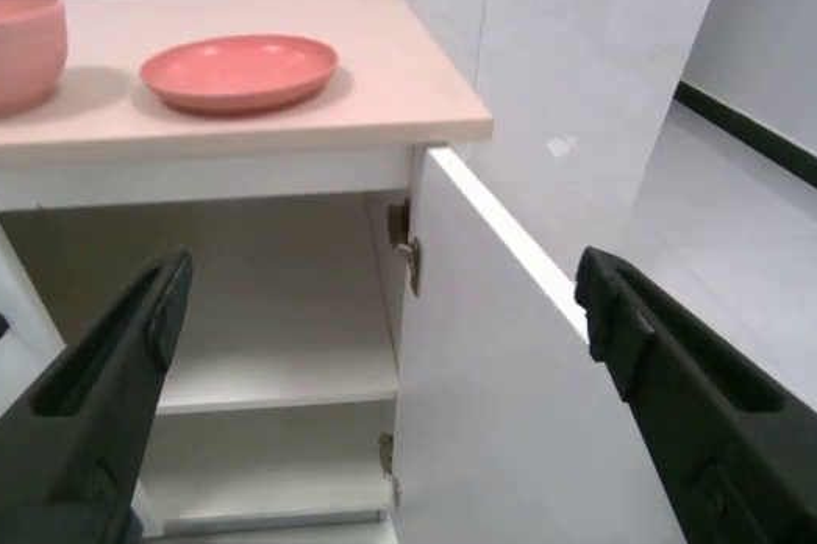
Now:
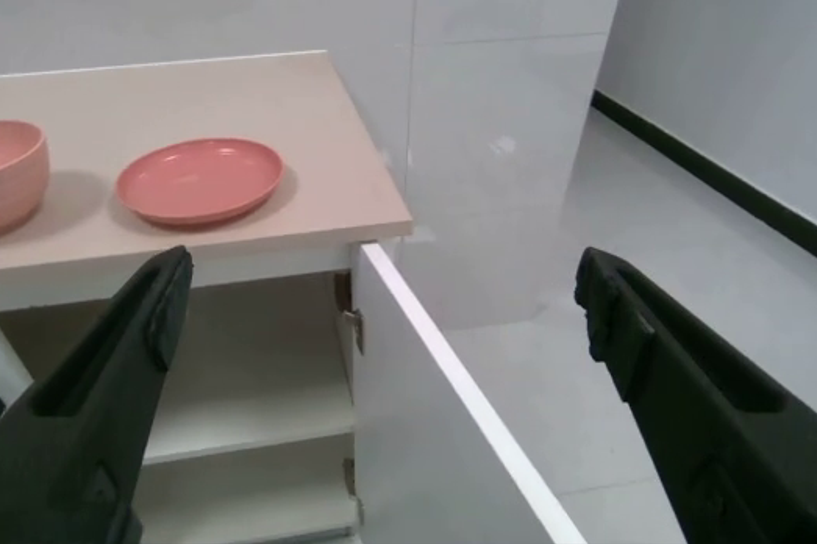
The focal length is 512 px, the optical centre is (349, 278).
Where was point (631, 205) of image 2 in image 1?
[708, 196]
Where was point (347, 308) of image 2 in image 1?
[402, 240]
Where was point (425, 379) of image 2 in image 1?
[509, 302]
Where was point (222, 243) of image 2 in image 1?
[262, 130]
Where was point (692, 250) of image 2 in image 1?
[779, 248]
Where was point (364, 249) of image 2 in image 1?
[432, 154]
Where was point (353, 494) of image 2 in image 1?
[389, 473]
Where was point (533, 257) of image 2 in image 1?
[598, 240]
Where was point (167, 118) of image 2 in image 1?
[210, 28]
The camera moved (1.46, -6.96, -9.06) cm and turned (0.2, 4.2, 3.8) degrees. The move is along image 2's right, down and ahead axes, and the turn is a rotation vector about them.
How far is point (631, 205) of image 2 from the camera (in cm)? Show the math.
Same point in image 1: (708, 196)
Lens distortion: small
Without the rotation = (708, 196) rotated by (-0.2, -4.2, -3.8) degrees = (649, 180)
Disparity in y = 180 - 205 = -25 px
Pixels from centre = 180 - 278 = -98 px
Depth = (focal length * move down - pixels from centre * move ahead) / disparity = (512 * (-6.96) - (-98) * (-9.06)) / (-25) = (-3563.52 - 887.88) / (-25) = -4451.4 / (-25) = 178.1 cm
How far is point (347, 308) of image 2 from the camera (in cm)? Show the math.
Same point in image 1: (402, 240)
Lens distortion: small
Without the rotation = (402, 240) rotated by (-0.2, -4.2, -3.8) degrees = (362, 240)
Disparity in y = 240 - 308 = -68 px
Pixels from centre = 240 - 278 = -38 px
Depth = (focal length * move down - pixels from centre * move ahead) / disparity = (512 * (-6.96) - (-38) * (-9.06)) / (-68) = (-3563.52 - 344.28) / (-68) = -3907.8 / (-68) = 57.5 cm
